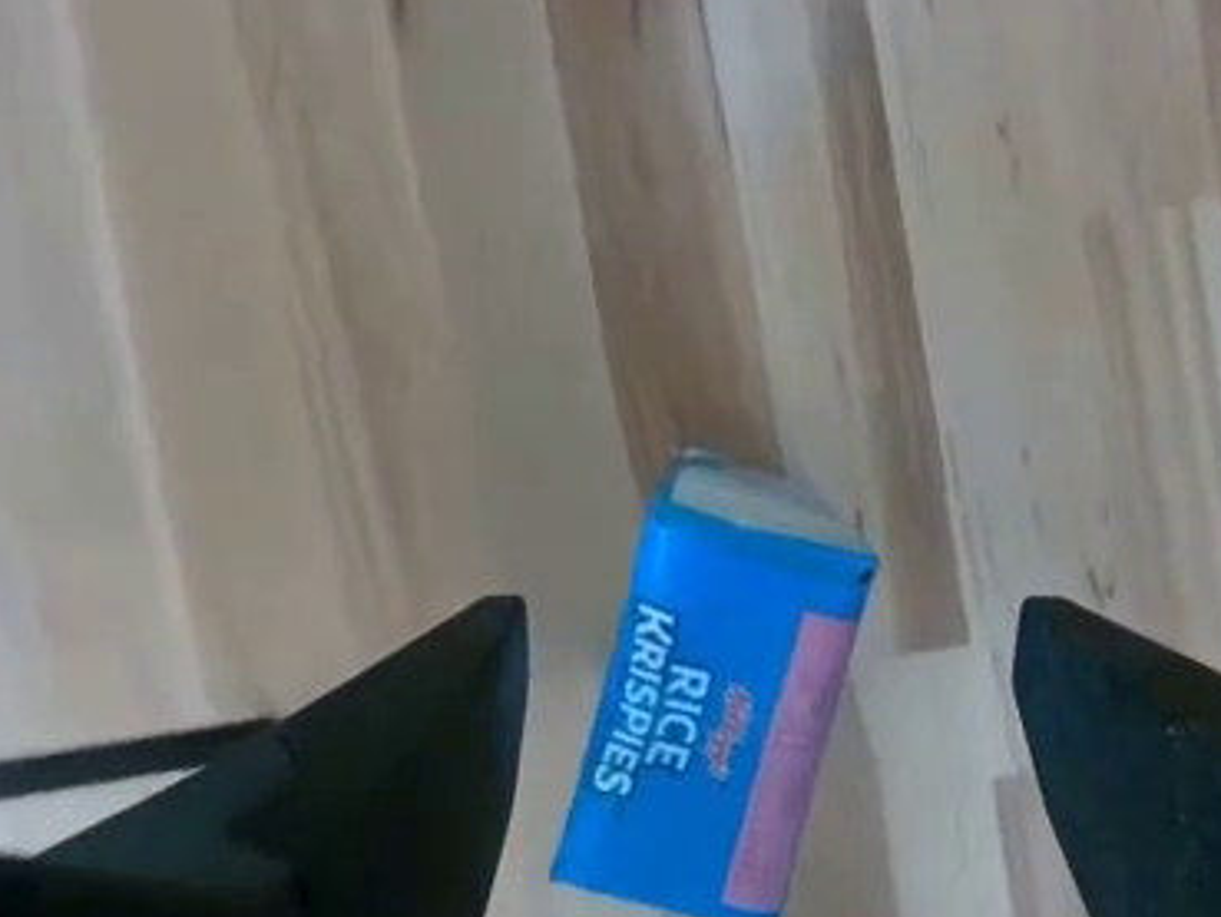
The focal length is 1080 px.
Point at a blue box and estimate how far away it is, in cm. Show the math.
Position in the image: (709, 696)
Endpoints: (610, 663), (830, 722)
Apparent span = √((830 − 610)² + (722 − 663)²) = 228 px
Real span ≈ 3.9 cm
Distance = focal length × real span ÷ apparent span = 1080 × 3.9 ÷ 228 = 18.5 cm
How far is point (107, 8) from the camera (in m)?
0.303
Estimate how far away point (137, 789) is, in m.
0.317
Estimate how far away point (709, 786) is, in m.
0.184
